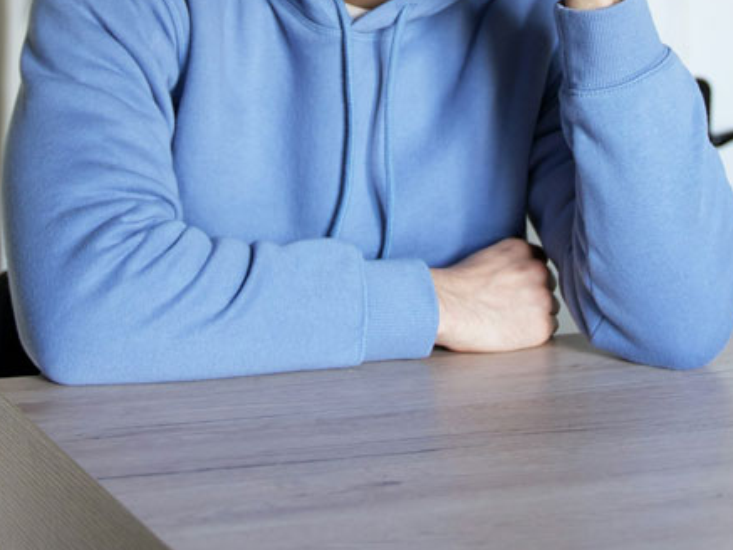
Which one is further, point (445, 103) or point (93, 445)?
point (445, 103)

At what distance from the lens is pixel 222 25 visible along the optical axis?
1.24 metres

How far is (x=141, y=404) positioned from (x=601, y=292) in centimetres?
44

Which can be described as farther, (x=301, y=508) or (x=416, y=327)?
(x=416, y=327)

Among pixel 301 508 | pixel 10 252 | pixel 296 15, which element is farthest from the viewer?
pixel 296 15

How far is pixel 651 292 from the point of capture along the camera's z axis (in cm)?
115

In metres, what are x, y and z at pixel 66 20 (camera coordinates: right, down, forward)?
(-0.26, -0.22, 1.16)

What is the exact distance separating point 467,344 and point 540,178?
307 mm

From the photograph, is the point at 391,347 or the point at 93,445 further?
the point at 391,347

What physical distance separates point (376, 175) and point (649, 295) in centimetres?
31

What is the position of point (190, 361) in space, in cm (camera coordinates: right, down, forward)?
(-13, 7, 101)

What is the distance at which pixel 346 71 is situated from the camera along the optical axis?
1274 mm

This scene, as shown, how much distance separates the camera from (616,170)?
3.76 ft

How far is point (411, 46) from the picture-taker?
1311mm

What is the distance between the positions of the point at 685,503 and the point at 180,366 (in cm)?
42

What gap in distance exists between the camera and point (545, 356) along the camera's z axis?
1137mm

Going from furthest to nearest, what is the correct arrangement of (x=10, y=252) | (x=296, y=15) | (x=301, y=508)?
(x=296, y=15) > (x=10, y=252) > (x=301, y=508)

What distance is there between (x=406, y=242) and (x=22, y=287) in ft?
1.36

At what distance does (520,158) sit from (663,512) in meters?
0.69

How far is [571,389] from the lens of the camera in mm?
1013

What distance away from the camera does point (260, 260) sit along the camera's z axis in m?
1.07

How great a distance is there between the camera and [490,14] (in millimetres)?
1348

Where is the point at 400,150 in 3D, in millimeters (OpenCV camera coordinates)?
(33, -124, 1313)
